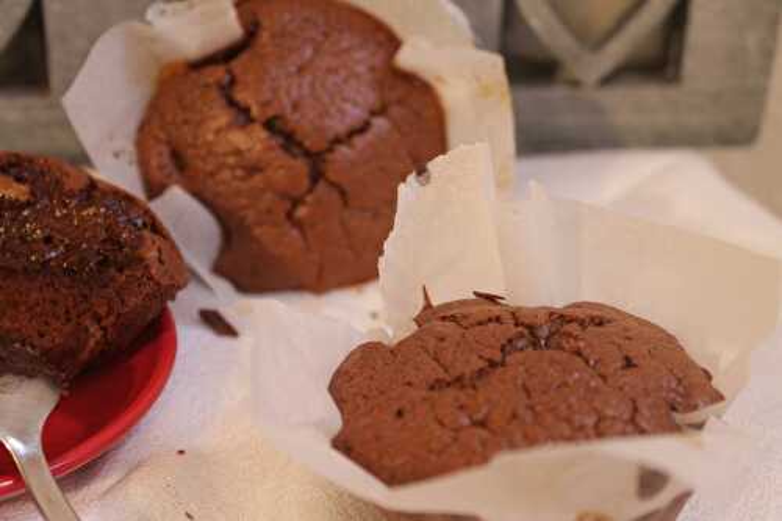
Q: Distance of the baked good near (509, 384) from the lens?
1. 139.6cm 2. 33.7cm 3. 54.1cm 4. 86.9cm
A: 2
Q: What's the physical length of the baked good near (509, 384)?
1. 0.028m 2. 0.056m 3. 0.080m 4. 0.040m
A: 3
